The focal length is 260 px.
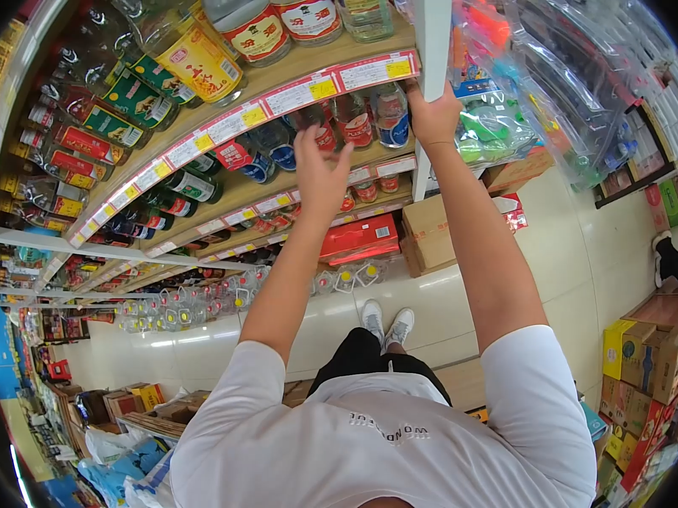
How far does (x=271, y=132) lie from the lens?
17.68 inches

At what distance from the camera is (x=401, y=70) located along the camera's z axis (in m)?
0.252

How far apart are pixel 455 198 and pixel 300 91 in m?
0.243

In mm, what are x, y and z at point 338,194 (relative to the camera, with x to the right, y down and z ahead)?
(-1, -90, 385)

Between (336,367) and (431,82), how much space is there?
2.634 ft

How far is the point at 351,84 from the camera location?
0.267 metres

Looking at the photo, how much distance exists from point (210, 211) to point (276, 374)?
19.27 inches

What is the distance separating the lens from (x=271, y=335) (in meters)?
0.374

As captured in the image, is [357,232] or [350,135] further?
[357,232]

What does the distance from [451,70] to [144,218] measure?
0.865 m

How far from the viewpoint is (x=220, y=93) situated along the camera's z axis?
25.3cm

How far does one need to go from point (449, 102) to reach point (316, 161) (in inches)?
8.61

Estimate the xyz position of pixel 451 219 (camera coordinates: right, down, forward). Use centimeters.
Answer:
(15.4, -4.7, 33.1)

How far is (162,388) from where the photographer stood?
75.69 inches

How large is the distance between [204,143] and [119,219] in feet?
1.644

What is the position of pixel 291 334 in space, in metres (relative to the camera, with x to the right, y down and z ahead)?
(-0.074, 0.128, 0.395)

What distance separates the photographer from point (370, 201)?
0.827m

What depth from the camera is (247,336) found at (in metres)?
0.382

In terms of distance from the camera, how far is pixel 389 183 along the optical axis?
0.740 meters
